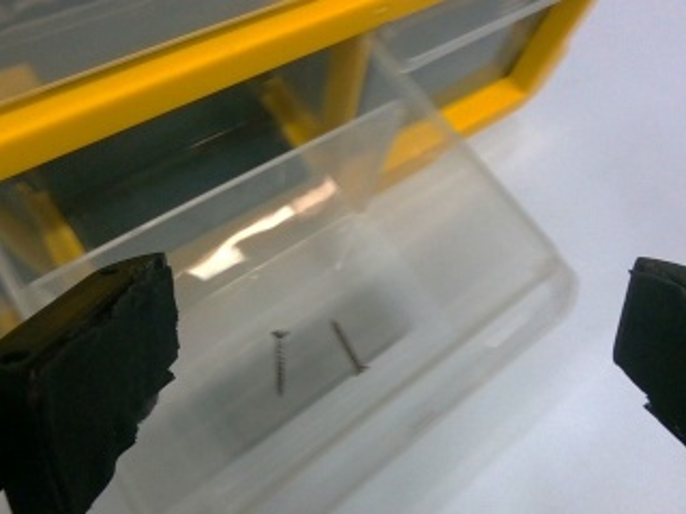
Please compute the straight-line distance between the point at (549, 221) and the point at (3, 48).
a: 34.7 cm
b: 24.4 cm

b

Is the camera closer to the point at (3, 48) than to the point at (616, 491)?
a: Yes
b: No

a

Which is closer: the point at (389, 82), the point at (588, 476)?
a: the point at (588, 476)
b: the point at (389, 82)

b

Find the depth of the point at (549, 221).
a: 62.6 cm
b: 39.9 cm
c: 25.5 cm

c

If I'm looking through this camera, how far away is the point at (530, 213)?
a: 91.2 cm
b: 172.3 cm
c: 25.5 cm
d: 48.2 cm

c

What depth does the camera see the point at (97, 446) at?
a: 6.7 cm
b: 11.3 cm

a

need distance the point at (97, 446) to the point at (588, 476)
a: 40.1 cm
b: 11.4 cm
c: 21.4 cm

c

